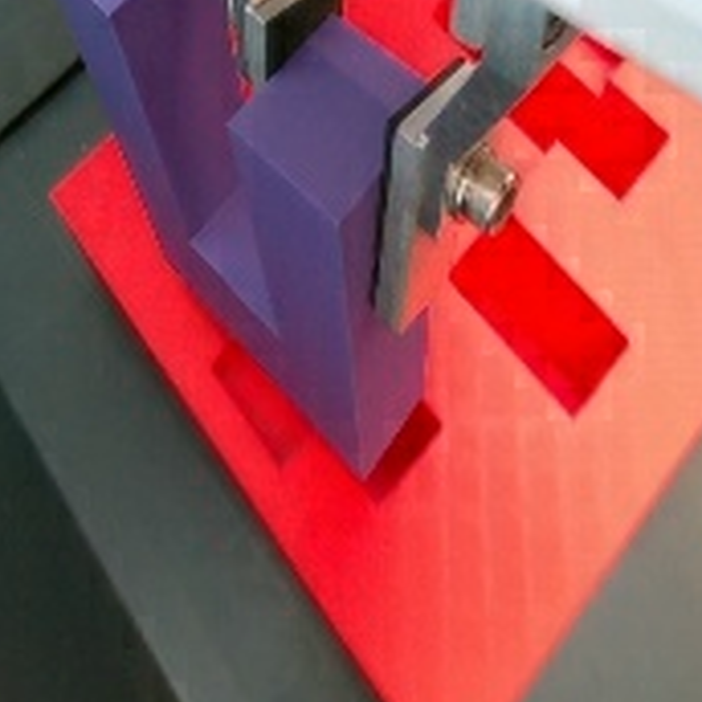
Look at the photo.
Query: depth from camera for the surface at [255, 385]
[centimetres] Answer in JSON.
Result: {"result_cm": 24.5}
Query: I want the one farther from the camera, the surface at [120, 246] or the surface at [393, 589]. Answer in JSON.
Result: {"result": "surface at [120, 246]"}
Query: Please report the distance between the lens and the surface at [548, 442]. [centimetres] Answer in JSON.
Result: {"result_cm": 22.9}
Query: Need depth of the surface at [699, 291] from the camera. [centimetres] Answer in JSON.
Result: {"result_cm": 24.7}
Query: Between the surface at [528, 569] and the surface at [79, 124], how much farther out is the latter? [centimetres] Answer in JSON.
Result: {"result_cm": 12.4}
